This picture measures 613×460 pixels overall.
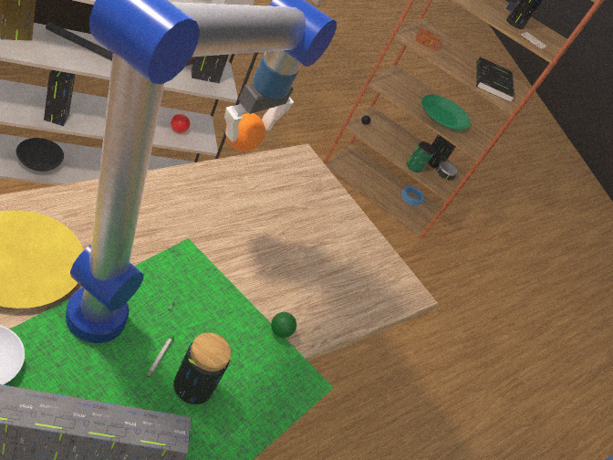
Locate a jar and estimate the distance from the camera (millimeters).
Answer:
(202, 368), 1046 millimeters

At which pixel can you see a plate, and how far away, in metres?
(16, 258), 1.181 metres

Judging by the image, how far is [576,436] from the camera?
238.1cm

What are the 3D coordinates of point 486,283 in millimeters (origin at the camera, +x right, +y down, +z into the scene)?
(749, 223, 2774)

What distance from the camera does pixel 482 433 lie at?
2.23 metres

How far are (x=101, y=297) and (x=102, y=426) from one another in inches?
9.85

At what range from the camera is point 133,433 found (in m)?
0.86

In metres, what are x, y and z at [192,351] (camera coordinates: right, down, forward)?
(-0.186, 0.198, 1.050)

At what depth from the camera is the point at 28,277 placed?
1.17 metres

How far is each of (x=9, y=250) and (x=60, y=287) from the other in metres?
0.13

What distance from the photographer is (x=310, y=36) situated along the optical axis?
3.205 feet

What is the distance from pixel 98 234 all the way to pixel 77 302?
0.23 meters

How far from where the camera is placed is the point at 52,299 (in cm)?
113.9

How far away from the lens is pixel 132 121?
2.556 ft

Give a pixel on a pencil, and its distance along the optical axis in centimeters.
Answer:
(161, 355), 115.5 centimeters

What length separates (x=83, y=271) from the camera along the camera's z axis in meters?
1.04
